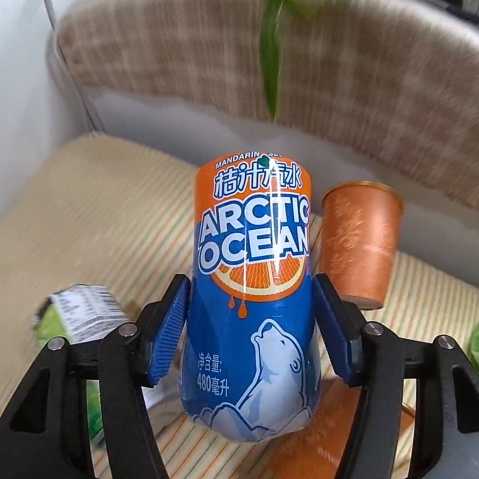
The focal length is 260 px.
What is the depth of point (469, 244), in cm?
19.7
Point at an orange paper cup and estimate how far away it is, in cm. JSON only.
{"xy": [359, 242], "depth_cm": 16.1}
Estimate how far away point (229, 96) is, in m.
0.222
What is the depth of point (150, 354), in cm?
6.5
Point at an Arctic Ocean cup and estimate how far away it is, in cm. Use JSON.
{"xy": [254, 290], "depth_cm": 9.0}
